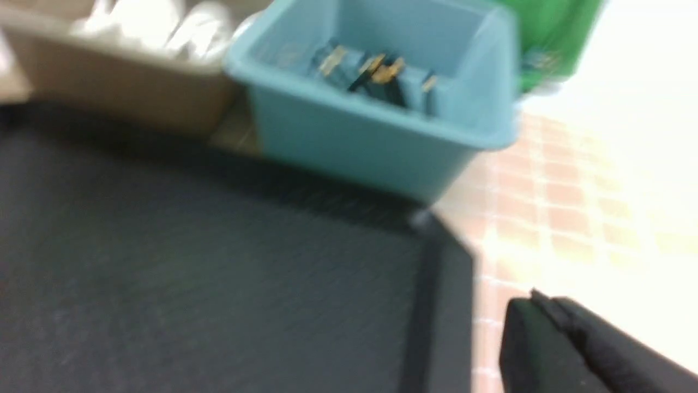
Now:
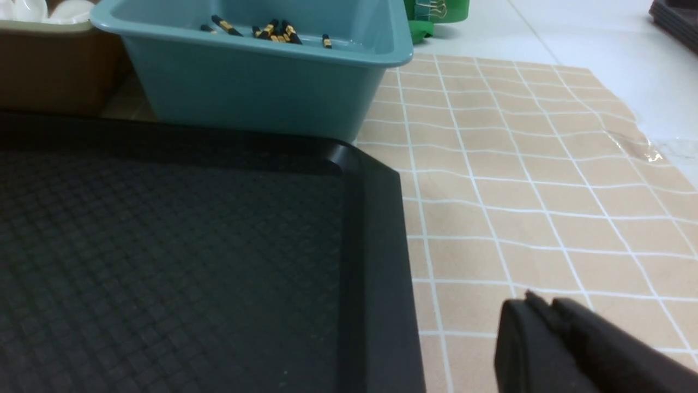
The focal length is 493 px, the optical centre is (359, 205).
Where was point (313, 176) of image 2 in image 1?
[392, 236]
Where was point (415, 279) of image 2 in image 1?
[474, 367]
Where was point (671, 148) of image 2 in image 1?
out of view
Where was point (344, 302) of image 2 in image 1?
[404, 380]
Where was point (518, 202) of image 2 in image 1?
[589, 300]
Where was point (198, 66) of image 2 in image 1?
[308, 120]
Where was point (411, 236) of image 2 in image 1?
[477, 320]
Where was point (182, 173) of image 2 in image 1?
[276, 212]
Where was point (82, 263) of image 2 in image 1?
[182, 292]
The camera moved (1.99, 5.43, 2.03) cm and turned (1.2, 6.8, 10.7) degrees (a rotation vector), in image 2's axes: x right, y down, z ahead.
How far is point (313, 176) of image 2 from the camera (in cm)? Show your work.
Match in image 1: (392, 236)
Lens distortion: small
Corrected for the turn = (392, 236) rotated by (-1.2, -6.8, -10.7) degrees = (340, 245)
Disparity in y = 245 − 176 = 69 px
Pixels from centre = 245 − 205 = 40 px
Depth = (focal length × move down − pixels from centre × move ahead) / disparity = (493 × 5.43 − 40 × 2.03) / 69 = (2676.99 − 81.2) / 69 = 2595.79 / 69 = 37.6 cm
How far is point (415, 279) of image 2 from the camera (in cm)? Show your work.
Match in image 1: (474, 367)
Lens distortion: small
Corrected for the turn = (474, 367) rotated by (-1.2, -6.8, -10.7) degrees = (443, 356)
Disparity in y = 356 − 279 = 77 px
Pixels from centre = 356 − 205 = 151 px
Depth = (focal length × move down − pixels from centre × move ahead) / disparity = (493 × 5.43 − 151 × 2.03) / 77 = (2676.99 − 306.53) / 77 = 2370.46 / 77 = 30.8 cm
